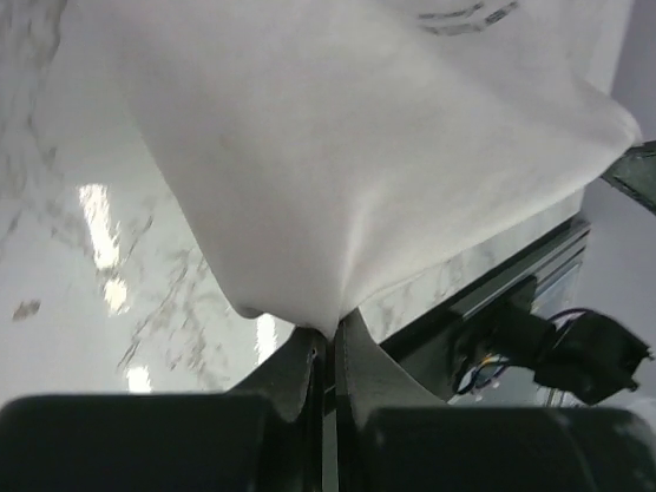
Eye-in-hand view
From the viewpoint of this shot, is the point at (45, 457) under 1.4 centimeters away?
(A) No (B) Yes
(A) No
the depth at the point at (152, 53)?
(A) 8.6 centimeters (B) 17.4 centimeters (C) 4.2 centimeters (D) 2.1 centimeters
(B) 17.4 centimeters
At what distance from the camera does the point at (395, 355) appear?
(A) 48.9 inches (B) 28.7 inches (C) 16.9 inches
(C) 16.9 inches
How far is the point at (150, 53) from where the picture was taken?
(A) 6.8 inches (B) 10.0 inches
(A) 6.8 inches
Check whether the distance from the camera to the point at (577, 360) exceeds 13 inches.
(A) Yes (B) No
(A) Yes
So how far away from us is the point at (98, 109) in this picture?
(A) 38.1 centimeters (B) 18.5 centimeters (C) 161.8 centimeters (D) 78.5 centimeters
(B) 18.5 centimeters
